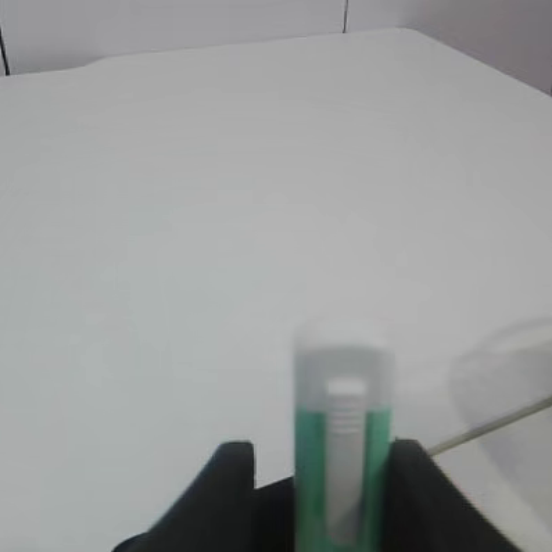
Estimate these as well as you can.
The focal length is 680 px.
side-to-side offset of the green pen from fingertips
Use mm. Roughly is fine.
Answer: right 1 mm
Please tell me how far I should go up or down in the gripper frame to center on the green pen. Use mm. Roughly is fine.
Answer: down 6 mm
